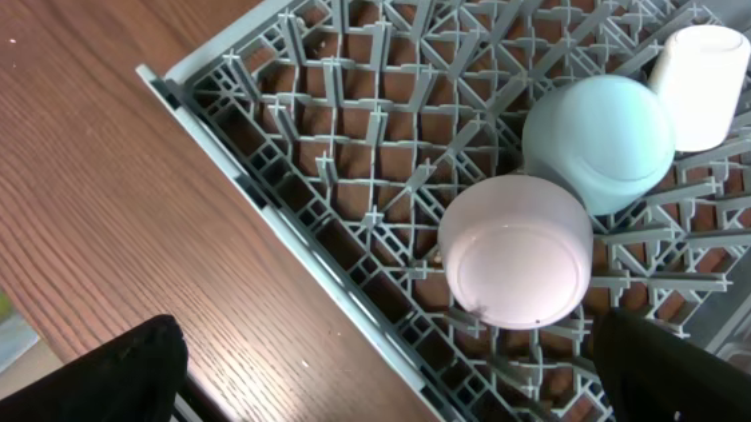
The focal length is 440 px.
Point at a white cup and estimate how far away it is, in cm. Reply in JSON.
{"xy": [702, 66], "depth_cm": 33.7}
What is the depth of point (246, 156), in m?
0.388
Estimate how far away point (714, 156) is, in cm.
40.0
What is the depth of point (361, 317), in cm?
28.7
